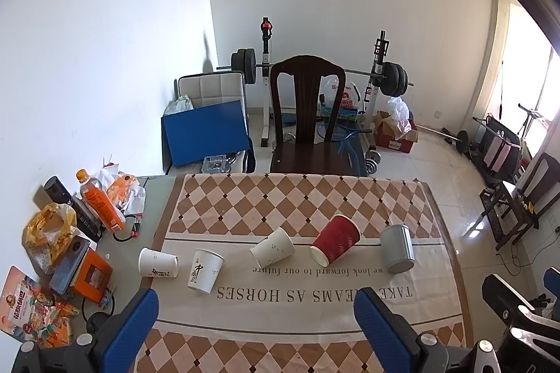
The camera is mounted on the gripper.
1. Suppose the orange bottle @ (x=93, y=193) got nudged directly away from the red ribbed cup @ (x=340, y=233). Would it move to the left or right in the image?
Left.
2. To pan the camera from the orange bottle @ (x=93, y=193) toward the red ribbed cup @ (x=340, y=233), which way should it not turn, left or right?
Left.
